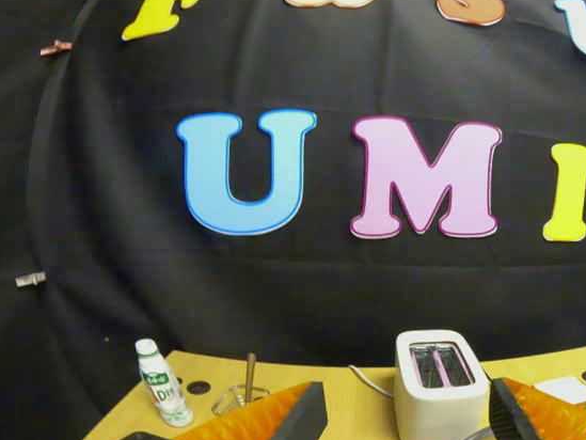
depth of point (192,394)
I'd estimate 63.1 cm.
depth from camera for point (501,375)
The camera is 55.8 cm from point (501,375).
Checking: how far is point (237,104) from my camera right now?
Estimated at 78.4 cm.
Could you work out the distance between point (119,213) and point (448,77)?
Around 91.5 cm.
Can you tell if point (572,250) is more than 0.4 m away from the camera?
yep
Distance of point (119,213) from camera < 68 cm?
nope
